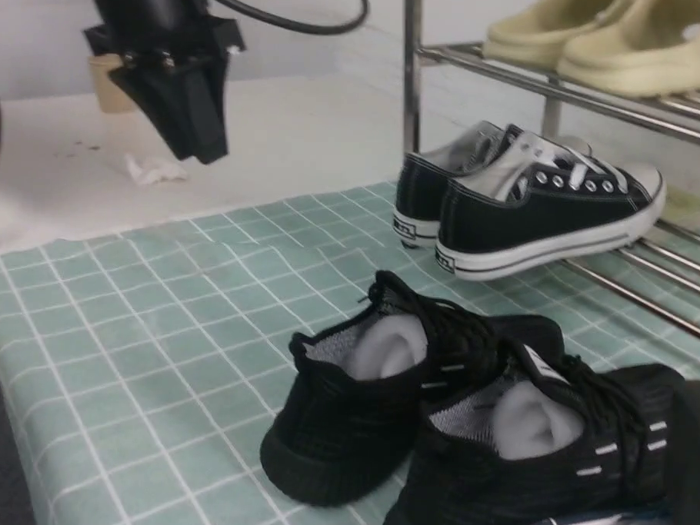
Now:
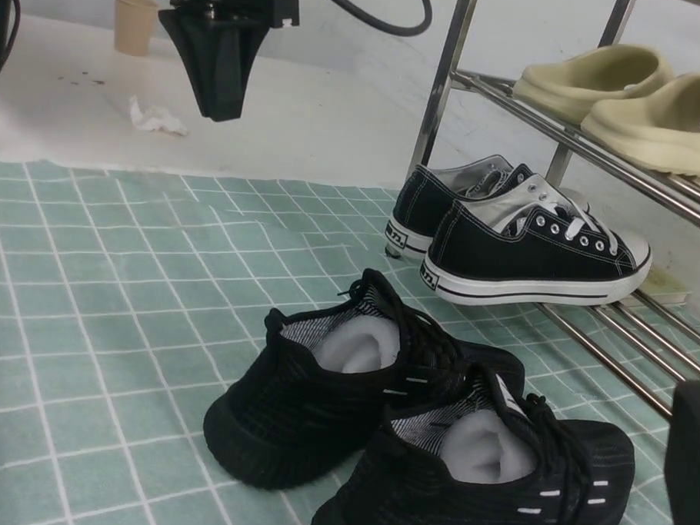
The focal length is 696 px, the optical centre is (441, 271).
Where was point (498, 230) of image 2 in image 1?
[501, 198]
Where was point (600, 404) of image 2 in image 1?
[646, 344]
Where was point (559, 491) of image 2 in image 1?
[615, 445]
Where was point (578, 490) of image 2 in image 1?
[635, 438]
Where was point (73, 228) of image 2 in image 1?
[99, 298]
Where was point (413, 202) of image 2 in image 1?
[411, 191]
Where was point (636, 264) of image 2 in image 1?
[650, 195]
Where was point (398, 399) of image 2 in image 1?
[436, 391]
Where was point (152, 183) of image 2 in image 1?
[164, 235]
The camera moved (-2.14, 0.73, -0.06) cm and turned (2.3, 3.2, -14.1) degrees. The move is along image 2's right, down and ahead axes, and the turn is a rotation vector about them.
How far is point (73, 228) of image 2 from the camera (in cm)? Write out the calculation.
Same point in image 1: (99, 298)
Lens distortion: small
Corrected for the turn = (99, 298) rotated by (-2.3, -3.2, 14.1) degrees = (50, 235)
Parallax in x = 50 - 73 = -23 px
Pixels from centre = 50 - 441 = -391 px
Depth = (focal length * move right - pixels from centre * move ahead) / parallax = (696 * (-2.14) - (-391) * (-0.06)) / (-23) = (-1489.44 - 23.46) / (-23) = -1512.9 / (-23) = 65.8 cm
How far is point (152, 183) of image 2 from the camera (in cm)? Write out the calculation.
Same point in image 1: (164, 235)
Lens distortion: small
Corrected for the turn = (164, 235) rotated by (-2.3, -3.2, 14.1) degrees = (133, 190)
Parallax in x = 133 - 152 = -19 px
Pixels from centre = 133 - 441 = -308 px
Depth = (focal length * move right - pixels from centre * move ahead) / parallax = (696 * (-2.14) - (-308) * (-0.06)) / (-19) = (-1489.44 - 18.48) / (-19) = -1507.92 / (-19) = 79.4 cm
